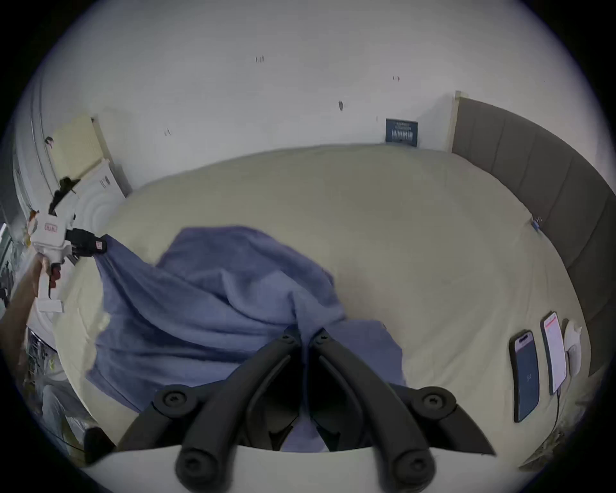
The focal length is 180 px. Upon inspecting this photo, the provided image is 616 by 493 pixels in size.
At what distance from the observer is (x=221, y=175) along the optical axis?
2.139 feet

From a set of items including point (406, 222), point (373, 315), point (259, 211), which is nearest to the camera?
point (373, 315)

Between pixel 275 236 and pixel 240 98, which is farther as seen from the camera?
pixel 240 98

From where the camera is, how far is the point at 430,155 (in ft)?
1.95

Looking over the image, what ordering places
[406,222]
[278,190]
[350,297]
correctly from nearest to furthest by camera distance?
[350,297] → [406,222] → [278,190]

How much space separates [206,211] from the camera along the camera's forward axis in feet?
1.46

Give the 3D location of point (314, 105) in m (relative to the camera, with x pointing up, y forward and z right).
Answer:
(0.652, 0.674, 0.029)

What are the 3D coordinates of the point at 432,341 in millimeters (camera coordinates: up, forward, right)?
(-121, 178, 159)

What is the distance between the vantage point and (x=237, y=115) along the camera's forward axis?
698mm

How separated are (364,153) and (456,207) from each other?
419mm

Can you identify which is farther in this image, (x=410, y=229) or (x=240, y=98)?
(x=240, y=98)

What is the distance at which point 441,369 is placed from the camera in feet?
0.49

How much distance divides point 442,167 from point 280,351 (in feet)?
2.38

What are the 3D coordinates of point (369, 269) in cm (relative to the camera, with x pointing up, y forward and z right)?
(-3.5, 26.6, 9.3)

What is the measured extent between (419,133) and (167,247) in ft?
3.76

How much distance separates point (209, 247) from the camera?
30.9 cm

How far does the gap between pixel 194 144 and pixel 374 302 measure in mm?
1124

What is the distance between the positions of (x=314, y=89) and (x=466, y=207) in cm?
76.3

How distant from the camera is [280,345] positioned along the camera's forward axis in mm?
83

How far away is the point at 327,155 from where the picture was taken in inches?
25.32

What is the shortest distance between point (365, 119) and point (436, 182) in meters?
0.52

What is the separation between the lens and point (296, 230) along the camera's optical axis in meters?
0.34

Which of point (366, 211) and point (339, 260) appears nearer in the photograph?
point (339, 260)
